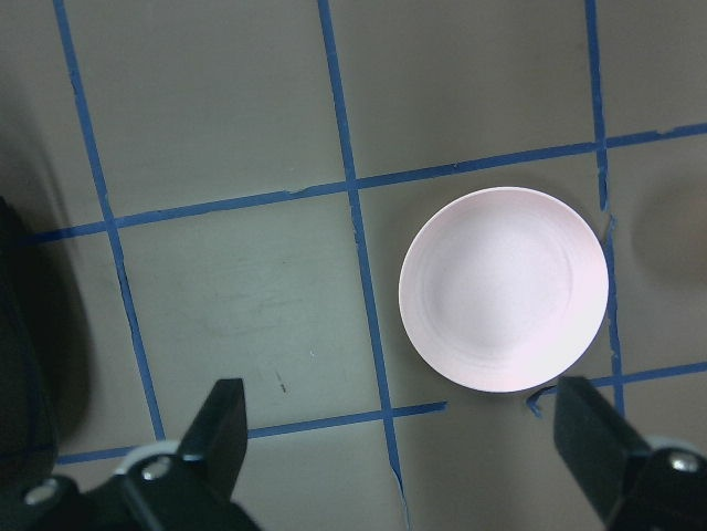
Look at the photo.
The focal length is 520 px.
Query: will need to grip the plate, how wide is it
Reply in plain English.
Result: Just about 19.6 centimeters.
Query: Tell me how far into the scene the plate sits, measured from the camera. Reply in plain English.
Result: Roughly 50.5 centimeters from the viewpoint.
